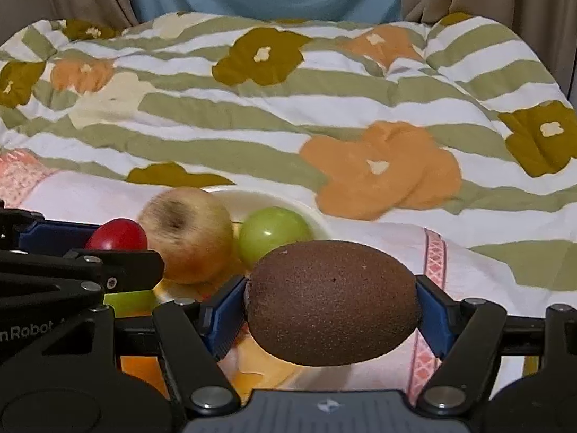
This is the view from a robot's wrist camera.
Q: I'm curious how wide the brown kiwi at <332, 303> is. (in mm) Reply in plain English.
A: It's about 55 mm across.
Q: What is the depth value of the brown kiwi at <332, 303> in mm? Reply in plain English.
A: Somewhere near 114 mm.
